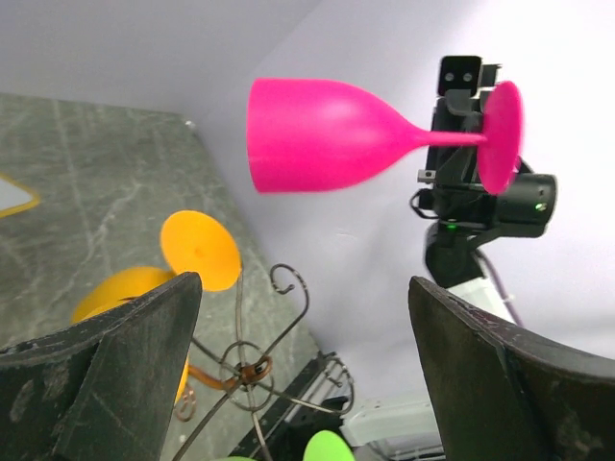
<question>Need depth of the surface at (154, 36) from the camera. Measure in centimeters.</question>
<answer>I'd say 67.6cm.</answer>
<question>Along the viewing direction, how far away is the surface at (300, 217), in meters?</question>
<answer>0.941m from the camera.</answer>
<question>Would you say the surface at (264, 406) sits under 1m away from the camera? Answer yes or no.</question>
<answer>yes</answer>
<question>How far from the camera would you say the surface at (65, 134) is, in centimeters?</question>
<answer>Depth: 67.4cm.</answer>
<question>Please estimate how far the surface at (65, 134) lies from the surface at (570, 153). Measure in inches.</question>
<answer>They're about 36.6in apart.</answer>
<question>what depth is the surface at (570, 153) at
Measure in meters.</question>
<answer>It's 0.695m away.</answer>
